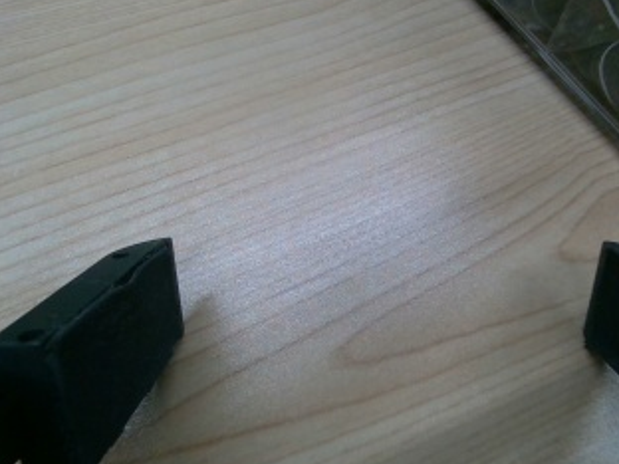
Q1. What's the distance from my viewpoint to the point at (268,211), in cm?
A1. 11.4 centimeters.

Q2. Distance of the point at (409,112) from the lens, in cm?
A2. 12.5 centimeters.

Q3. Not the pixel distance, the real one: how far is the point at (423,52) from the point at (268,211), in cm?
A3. 7.4 centimeters.

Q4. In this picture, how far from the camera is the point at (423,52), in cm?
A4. 13.6 centimeters.

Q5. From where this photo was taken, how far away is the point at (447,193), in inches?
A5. 4.4 inches.

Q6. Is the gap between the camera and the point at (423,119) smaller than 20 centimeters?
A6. Yes.

